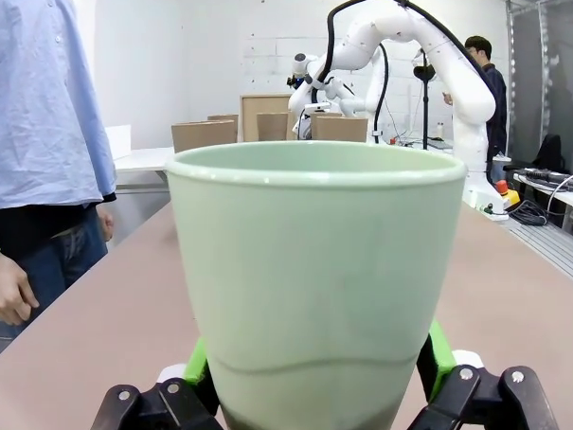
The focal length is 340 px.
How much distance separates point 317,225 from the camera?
62mm

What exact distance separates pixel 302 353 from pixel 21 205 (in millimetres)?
593

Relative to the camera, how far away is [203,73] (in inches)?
136.98

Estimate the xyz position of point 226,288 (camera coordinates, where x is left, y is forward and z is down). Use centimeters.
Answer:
(1.3, 7.2, 1.6)

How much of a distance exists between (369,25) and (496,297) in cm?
89.7

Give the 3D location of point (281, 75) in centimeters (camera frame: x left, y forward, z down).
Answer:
(5.0, 354.5, -152.6)

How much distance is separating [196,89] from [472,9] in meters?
3.500

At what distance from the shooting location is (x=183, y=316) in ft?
0.946

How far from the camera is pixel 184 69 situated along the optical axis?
3.288m

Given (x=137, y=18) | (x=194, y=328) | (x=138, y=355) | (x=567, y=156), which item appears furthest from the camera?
(x=567, y=156)

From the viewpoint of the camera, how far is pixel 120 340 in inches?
9.80

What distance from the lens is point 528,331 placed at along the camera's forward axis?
241mm

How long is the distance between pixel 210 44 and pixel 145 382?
381.6 centimetres

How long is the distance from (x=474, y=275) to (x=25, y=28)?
2.541 ft

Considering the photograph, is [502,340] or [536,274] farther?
[536,274]

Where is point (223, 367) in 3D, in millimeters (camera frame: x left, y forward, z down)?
(17, 87, 42)

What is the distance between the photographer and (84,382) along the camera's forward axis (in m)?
0.198

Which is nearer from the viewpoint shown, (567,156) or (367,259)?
(367,259)

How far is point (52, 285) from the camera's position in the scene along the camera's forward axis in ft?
1.798

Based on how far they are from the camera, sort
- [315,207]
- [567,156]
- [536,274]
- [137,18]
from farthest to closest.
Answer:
[567,156] → [137,18] → [536,274] → [315,207]

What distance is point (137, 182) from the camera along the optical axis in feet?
4.738

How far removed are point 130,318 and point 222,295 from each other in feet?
0.832

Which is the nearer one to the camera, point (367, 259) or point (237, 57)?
point (367, 259)
